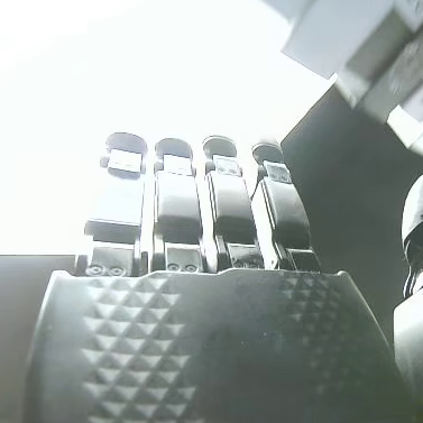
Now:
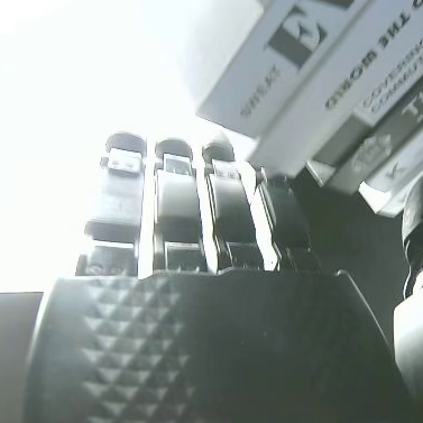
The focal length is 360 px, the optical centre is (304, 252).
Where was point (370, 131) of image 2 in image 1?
[411, 37]
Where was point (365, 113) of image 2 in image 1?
[409, 8]
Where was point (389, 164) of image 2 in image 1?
out of view
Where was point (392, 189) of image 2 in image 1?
out of view
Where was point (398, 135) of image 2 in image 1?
out of view
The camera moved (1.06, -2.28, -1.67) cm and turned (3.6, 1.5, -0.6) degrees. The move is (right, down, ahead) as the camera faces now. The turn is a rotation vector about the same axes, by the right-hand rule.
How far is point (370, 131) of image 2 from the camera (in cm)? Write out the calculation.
In image 1: (411, 37)
Lens distortion: too large to triangulate
Depth by eye ≈ 17.5 cm
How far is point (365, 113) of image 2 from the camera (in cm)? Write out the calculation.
In image 1: (409, 8)
Lens distortion: too large to triangulate
Depth by eye ≈ 16.0 cm
